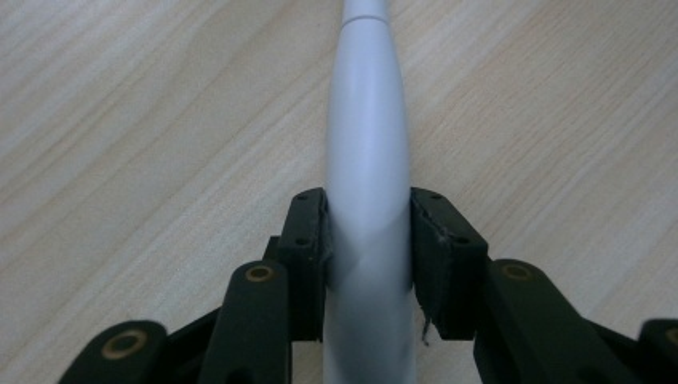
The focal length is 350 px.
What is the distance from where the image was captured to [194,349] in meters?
0.065

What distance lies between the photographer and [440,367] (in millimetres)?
94

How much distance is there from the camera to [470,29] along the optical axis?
0.123 m

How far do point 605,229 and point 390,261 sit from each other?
79mm

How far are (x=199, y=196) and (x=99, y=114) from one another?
47mm

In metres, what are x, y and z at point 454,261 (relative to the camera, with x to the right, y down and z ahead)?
(0.024, 0.014, 0.071)

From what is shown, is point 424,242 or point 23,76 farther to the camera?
point 23,76

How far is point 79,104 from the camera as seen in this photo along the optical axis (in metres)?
0.123

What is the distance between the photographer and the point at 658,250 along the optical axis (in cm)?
11.2

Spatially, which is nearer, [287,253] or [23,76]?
[287,253]

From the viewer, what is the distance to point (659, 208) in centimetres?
11.4

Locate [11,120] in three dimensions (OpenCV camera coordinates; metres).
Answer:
(-0.116, -0.025, 0.122)

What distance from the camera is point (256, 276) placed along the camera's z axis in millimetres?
71

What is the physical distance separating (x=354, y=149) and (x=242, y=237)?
0.169ft

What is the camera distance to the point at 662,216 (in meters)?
0.113

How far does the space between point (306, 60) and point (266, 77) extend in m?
0.015

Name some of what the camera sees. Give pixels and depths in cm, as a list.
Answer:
- stick (366, 184): 8.7 cm
